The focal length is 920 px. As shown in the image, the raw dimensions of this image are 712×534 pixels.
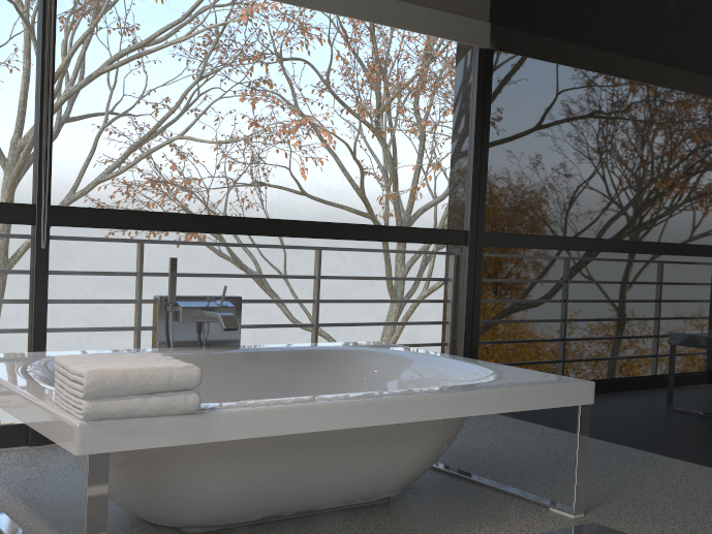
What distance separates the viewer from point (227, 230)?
4.61 meters

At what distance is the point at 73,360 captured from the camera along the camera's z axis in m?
2.43

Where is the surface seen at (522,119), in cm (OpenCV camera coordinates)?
(96, -85, 532)

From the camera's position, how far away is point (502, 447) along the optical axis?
452 centimetres

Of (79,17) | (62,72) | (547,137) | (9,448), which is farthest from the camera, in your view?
(79,17)

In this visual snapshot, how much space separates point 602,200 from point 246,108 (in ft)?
8.88

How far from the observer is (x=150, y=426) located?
2355 millimetres

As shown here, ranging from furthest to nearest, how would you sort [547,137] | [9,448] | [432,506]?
[547,137] > [9,448] > [432,506]

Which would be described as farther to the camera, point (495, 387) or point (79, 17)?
point (79, 17)

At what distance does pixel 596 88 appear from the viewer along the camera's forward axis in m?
4.89

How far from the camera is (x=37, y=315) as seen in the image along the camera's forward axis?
4048mm

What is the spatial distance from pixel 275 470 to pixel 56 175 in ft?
11.0

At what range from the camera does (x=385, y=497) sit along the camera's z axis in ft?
11.1

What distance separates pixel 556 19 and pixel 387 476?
3.01 metres

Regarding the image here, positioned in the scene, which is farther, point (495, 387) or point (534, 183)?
point (534, 183)

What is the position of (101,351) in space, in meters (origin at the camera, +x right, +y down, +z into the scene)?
(-1.00, 0.33, 3.58)

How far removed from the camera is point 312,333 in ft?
27.2

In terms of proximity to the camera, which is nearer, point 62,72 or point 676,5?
point 676,5

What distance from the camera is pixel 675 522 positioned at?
3.39 meters

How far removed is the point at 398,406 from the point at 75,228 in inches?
132

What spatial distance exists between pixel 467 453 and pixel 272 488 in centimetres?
162

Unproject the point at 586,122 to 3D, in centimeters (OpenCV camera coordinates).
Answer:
(124, -77, 495)

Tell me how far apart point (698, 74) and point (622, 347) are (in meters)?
1.39
